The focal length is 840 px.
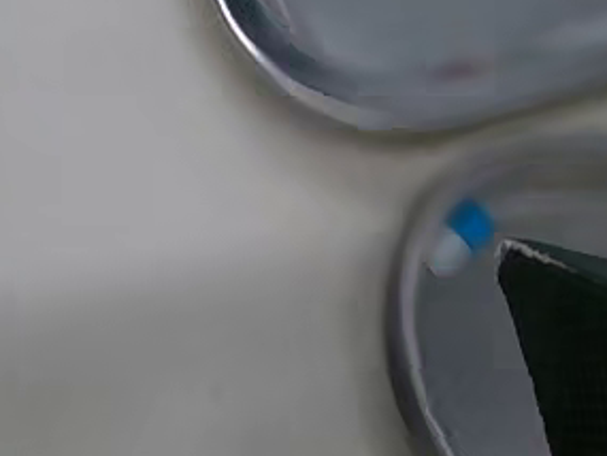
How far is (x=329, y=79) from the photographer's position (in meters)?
0.219

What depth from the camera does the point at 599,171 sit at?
22.1cm

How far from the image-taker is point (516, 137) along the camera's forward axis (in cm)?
23.0

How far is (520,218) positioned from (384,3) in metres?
0.070

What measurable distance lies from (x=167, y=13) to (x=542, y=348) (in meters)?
0.160

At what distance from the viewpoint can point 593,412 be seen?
89mm

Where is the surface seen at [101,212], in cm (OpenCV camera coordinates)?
(-5.0, -0.4, 20.2)

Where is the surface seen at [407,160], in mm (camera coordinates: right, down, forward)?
(26, -17, 223)

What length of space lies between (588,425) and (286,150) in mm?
138

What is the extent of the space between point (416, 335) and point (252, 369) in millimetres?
39

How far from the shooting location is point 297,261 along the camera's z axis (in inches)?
8.14

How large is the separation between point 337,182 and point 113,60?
6.8cm

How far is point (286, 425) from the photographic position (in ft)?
0.628

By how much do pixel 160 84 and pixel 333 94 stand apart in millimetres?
46

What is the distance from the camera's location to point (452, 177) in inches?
8.57

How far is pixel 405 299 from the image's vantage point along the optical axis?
0.204m

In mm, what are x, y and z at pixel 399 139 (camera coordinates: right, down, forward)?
(24, -23, 225)

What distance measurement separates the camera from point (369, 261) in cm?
21.0
